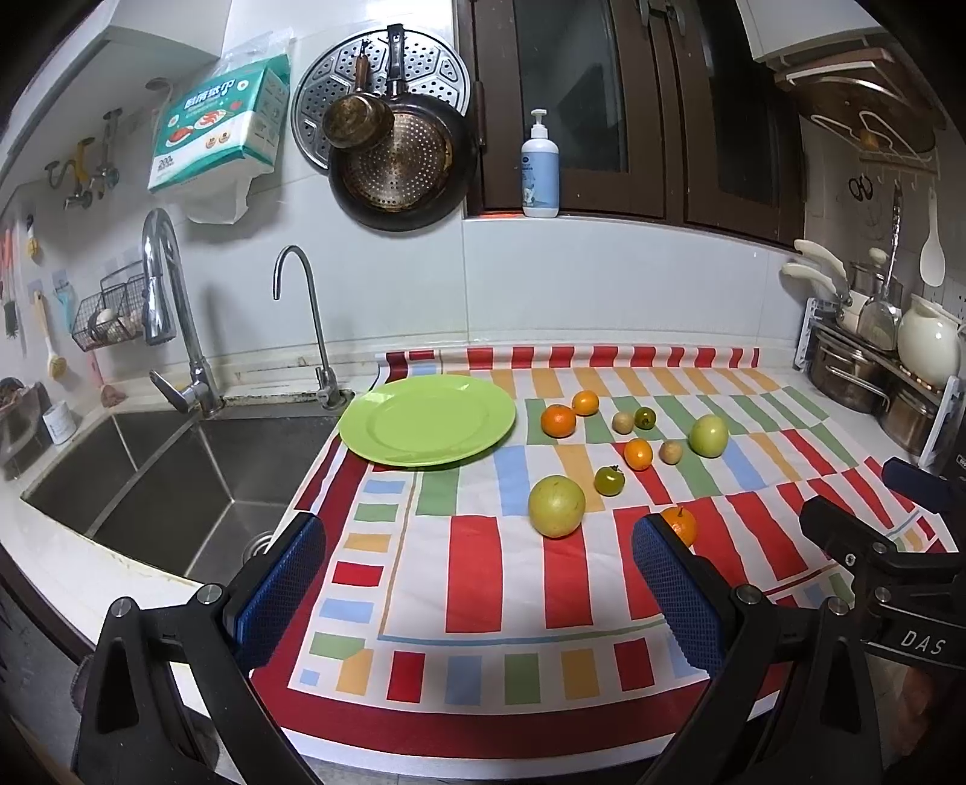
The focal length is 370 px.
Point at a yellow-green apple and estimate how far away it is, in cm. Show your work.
Pixel: (556, 506)
Endpoints: (556, 474), (556, 538)
Apparent span = 538 - 474 = 64 px
Actual span ≈ 5.3 cm
Depth = focal length * actual span / apparent span = 370 * 5.3 / 64 = 30.6 cm
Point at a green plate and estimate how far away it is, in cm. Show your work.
Pixel: (427, 421)
Endpoints: (339, 431), (516, 410)
Apparent span = sqrt((516 - 339)^2 + (431 - 410)^2) = 178 px
Actual span ≈ 21.9 cm
Depth = focal length * actual span / apparent span = 370 * 21.9 / 178 = 45.5 cm
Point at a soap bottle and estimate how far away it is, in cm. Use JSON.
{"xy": [540, 169], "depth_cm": 48.1}
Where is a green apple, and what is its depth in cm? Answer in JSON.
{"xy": [708, 435], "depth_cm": 36.4}
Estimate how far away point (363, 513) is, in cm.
33.1
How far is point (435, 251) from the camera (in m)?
0.546
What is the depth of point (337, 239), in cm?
53.1
